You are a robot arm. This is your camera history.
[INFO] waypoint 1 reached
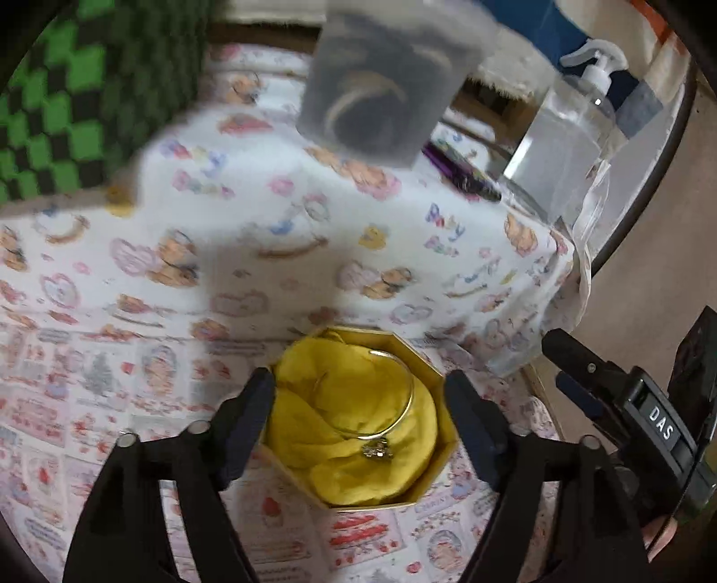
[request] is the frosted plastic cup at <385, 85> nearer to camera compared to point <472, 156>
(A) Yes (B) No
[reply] (A)
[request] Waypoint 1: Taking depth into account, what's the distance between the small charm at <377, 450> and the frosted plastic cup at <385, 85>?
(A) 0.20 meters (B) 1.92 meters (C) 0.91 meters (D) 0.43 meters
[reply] (A)
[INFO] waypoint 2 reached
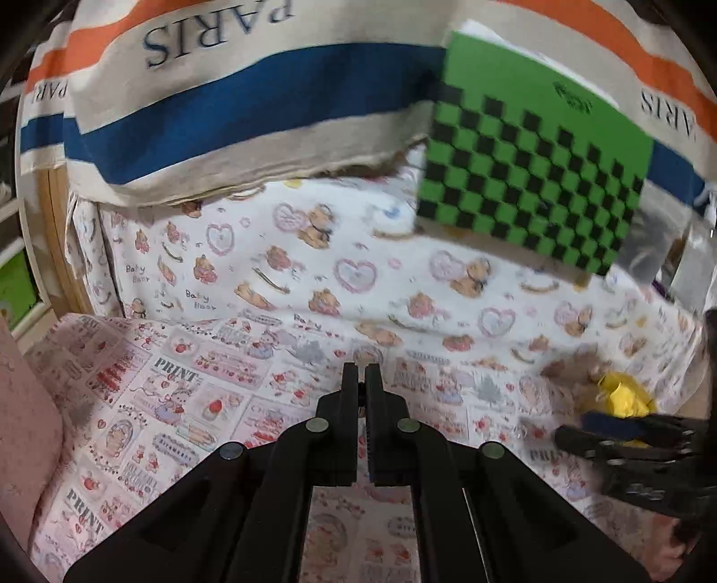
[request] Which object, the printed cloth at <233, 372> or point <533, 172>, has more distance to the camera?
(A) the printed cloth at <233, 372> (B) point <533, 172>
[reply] (A)
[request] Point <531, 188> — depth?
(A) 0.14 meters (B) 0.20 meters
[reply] (A)
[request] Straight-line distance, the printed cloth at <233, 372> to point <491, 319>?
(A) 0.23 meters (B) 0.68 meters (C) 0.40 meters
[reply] (A)
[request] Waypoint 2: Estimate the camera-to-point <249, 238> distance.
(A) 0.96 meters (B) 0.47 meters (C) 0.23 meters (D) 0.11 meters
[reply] (C)
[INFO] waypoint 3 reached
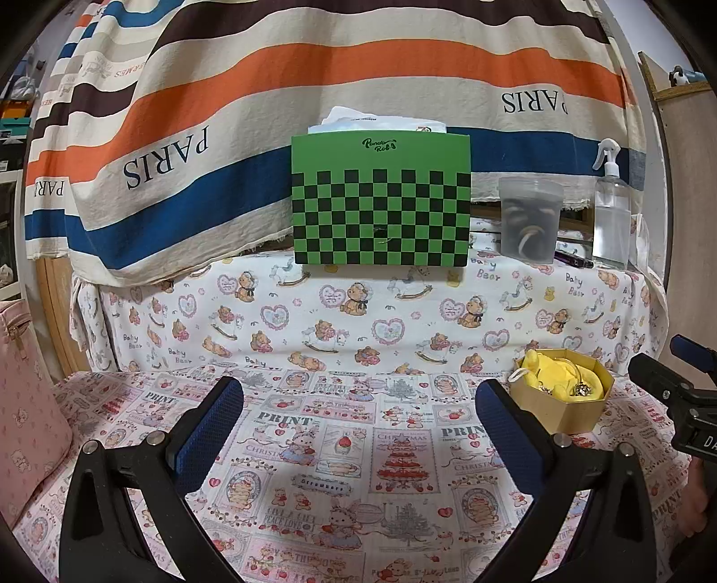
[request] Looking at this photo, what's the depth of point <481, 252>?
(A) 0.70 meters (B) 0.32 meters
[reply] (B)
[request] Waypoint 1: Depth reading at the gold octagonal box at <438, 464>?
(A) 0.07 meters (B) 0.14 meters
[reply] (B)
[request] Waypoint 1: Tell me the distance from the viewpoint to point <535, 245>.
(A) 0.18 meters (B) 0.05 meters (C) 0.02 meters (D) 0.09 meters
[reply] (A)
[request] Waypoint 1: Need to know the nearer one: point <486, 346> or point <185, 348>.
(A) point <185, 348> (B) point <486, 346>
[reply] (A)
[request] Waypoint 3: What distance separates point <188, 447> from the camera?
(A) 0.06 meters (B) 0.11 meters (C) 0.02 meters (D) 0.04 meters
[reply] (A)
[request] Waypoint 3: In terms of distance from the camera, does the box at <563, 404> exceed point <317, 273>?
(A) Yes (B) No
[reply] (B)
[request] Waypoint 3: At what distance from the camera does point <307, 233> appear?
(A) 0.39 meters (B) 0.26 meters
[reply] (B)
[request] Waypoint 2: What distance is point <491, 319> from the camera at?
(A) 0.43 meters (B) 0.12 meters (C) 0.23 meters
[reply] (C)
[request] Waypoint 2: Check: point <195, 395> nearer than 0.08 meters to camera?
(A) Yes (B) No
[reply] (B)
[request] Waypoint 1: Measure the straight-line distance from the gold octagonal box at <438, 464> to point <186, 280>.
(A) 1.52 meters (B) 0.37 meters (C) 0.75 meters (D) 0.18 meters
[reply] (D)
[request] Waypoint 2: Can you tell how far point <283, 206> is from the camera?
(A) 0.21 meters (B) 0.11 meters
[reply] (A)
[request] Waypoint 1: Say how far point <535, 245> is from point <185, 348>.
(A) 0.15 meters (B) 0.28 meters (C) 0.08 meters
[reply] (B)
